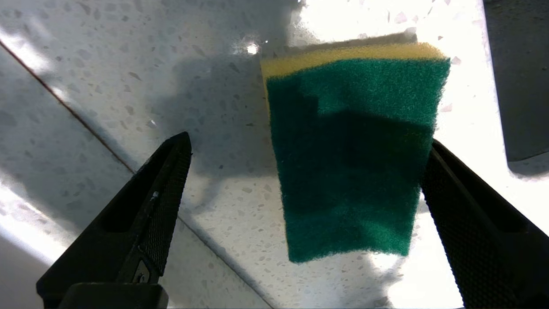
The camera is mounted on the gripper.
Q: Pixel (519, 198) is how far from the green-and-yellow sponge at pixel (353, 157)?
A: 10.0 cm
